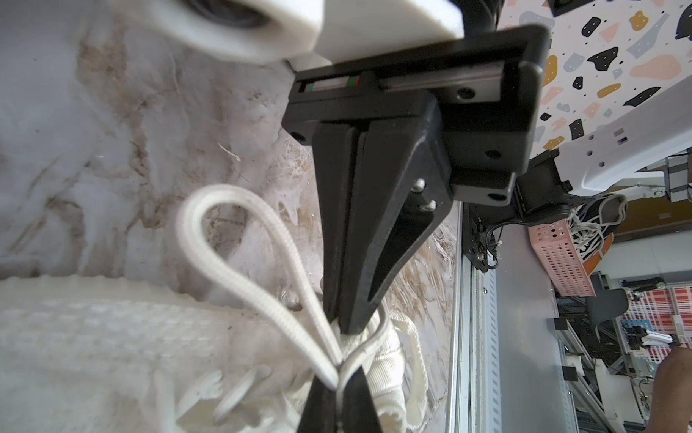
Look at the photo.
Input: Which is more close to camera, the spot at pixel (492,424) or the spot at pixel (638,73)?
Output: The spot at pixel (492,424).
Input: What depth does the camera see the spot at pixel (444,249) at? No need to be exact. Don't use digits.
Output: Fourteen inches.
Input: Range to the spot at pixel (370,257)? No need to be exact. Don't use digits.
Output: Four inches.
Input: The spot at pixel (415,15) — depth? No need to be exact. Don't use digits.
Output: Three inches.
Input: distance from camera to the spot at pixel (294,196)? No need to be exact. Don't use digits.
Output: Eight inches.
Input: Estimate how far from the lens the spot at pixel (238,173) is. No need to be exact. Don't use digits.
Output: Seven inches.
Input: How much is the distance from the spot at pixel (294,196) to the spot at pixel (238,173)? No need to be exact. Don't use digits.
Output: Two inches.
